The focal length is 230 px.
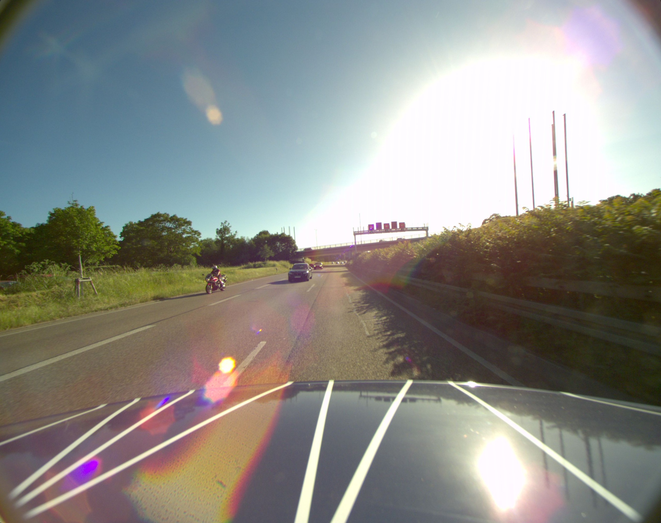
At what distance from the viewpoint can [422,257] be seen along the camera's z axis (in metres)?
9.17

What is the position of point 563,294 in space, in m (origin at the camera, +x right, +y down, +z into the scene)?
(3.51, 0.45, 3.51)

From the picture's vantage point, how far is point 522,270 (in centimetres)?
451

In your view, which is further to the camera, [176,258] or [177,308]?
[176,258]

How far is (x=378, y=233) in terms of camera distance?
54.2 meters

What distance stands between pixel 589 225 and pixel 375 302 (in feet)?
21.3

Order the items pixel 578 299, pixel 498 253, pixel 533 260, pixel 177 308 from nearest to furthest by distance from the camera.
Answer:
pixel 578 299 < pixel 533 260 < pixel 498 253 < pixel 177 308

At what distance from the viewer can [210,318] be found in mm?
7492

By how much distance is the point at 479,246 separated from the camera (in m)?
6.15

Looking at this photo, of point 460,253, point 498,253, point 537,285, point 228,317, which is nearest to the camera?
point 537,285

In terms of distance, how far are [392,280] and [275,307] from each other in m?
6.81

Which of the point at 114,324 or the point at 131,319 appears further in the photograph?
the point at 131,319

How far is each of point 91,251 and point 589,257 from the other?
49.0m

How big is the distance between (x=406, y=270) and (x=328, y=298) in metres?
3.97

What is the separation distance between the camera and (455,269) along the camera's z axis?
699 cm

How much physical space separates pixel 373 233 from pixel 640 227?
5159 cm

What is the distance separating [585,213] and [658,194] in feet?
419

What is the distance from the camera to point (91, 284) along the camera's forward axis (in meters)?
12.3

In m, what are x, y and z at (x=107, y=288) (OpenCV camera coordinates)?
(-11.23, 1.20, 11.61)

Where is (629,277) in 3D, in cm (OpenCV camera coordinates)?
(369, 17, 288)

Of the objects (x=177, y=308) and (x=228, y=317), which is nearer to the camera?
(x=228, y=317)

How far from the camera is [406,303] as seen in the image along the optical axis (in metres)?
9.05

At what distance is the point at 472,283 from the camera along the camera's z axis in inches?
236
